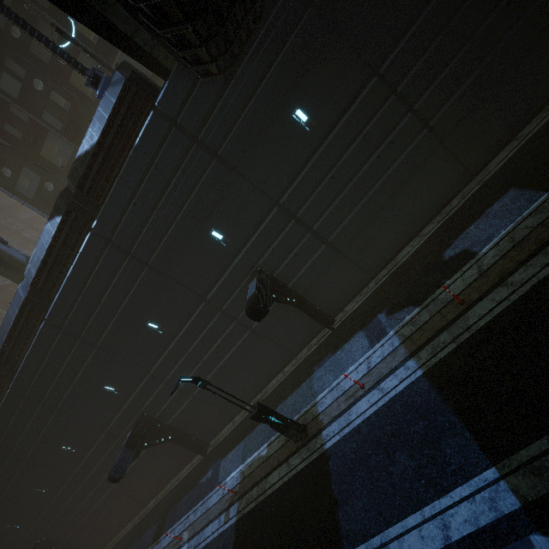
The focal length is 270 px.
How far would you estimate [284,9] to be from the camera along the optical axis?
9305mm

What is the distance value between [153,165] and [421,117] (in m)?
10.9

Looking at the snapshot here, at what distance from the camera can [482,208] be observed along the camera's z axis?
10.3 meters

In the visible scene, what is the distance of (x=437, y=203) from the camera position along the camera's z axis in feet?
40.0

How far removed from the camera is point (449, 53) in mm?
9844

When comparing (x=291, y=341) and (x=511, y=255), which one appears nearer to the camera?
(x=511, y=255)

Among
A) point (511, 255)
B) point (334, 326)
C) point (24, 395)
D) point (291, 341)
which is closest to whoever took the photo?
point (511, 255)

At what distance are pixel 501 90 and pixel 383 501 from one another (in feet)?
47.9

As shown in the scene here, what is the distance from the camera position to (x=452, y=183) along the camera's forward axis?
11.8m

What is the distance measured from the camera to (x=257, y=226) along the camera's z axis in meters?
12.7

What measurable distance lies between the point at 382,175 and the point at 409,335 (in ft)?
21.7

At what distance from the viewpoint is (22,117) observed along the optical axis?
20.4 meters

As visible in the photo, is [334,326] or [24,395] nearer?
[334,326]

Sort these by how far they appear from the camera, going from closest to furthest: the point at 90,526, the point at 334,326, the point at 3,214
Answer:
the point at 334,326, the point at 90,526, the point at 3,214

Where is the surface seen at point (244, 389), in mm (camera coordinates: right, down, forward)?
(-1830, 6935, 16500)

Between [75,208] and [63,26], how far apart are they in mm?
13987

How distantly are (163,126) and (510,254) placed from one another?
12754mm

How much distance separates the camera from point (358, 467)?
330 inches

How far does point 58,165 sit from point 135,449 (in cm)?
2158

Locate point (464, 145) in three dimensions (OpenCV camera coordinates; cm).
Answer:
(779, -529, 1125)

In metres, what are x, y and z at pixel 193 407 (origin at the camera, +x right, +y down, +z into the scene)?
(-4.95, 8.15, 16.77)

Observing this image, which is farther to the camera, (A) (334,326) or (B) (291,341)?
(B) (291,341)

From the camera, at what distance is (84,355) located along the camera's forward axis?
1507cm
